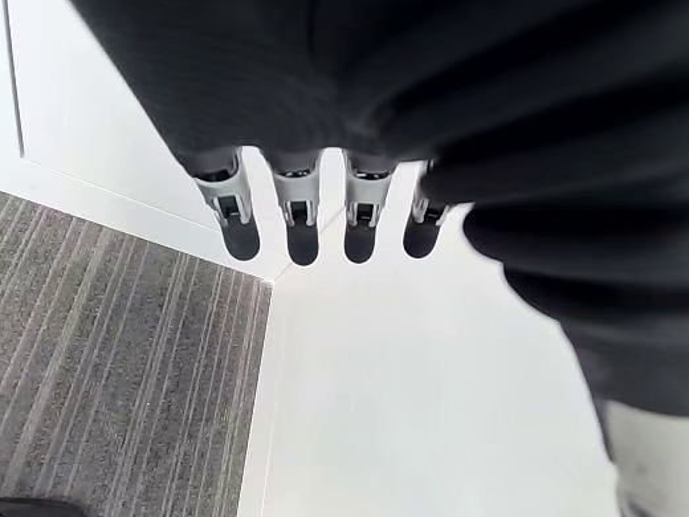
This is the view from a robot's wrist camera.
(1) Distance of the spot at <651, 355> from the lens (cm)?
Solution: Somewhere near 5.8 cm.
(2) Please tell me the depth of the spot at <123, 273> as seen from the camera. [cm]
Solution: 59.4 cm from the camera.
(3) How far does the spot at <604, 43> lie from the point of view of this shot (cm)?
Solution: 4.2 cm, roughly.
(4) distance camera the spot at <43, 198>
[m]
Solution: Its depth is about 0.563 m.
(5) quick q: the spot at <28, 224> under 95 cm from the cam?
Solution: yes
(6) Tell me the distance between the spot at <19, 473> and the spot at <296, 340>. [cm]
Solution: Approximately 34.4 cm.
